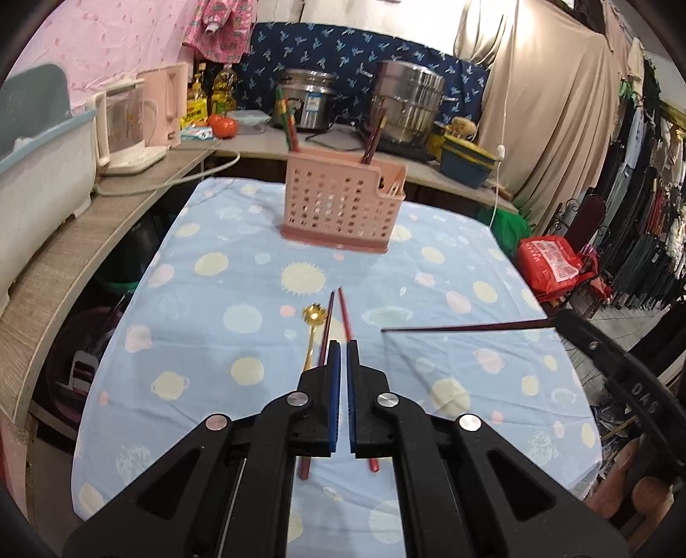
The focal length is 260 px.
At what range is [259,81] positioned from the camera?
97.3 cm

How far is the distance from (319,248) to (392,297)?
0.147 m

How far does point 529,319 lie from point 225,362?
494mm

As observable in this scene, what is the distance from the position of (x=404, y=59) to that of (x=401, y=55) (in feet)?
0.095

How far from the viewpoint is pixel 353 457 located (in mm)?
206

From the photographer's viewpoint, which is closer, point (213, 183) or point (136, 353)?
point (136, 353)

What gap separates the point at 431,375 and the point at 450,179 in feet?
2.655

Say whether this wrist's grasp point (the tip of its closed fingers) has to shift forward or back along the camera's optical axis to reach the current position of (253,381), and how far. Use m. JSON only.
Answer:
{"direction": "forward", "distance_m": 0.114}

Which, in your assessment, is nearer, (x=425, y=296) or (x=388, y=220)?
(x=425, y=296)

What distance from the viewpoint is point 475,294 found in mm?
420

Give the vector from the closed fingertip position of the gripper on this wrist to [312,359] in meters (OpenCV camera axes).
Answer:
(-0.033, 0.054, 0.150)

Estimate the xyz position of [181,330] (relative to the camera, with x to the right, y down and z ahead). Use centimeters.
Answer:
(-19.3, 6.1, 26.7)

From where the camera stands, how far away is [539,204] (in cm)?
114.6

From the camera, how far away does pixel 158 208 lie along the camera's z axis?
0.580 metres

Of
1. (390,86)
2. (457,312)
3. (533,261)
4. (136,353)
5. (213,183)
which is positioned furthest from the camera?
(533,261)

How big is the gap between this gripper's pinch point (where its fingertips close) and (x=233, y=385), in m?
0.170

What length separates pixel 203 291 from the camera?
0.318 m

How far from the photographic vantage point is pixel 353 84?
3.339 ft

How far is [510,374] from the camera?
302 millimetres

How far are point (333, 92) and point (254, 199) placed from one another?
667 millimetres

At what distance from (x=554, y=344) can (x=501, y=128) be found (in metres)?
1.133

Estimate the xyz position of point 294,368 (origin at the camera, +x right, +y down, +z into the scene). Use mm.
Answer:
(-52, 96, 267)

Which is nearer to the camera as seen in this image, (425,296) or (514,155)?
(425,296)

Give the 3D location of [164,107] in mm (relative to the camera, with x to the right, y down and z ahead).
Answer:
(-460, -440, 452)

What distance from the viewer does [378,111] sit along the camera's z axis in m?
0.808

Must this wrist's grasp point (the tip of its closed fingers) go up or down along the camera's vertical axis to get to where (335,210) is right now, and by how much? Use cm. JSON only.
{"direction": "up", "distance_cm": 14.0}

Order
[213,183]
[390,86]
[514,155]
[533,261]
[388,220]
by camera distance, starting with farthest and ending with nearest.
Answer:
[514,155], [533,261], [390,86], [213,183], [388,220]
